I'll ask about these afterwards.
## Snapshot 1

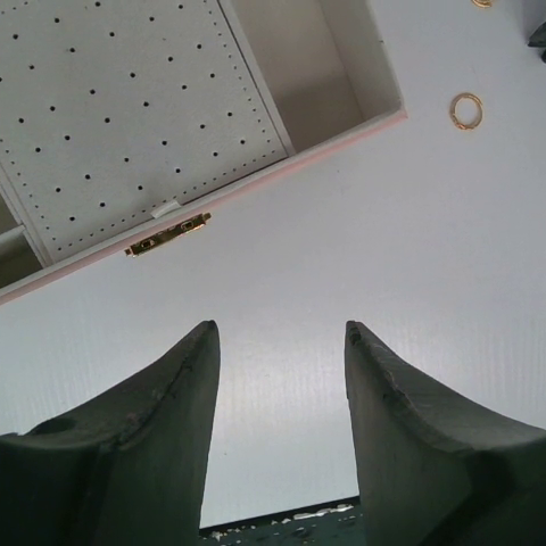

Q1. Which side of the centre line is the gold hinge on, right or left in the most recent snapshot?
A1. Left.

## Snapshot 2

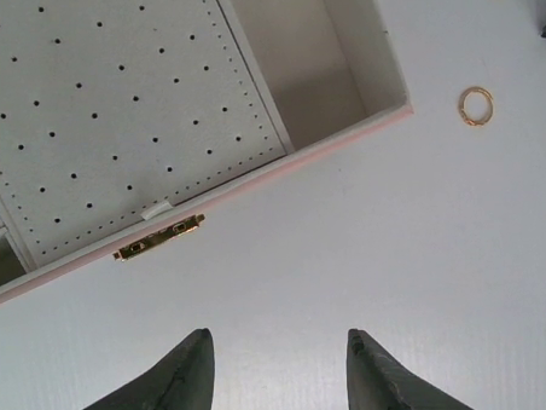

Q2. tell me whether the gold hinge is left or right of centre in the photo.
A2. Left.

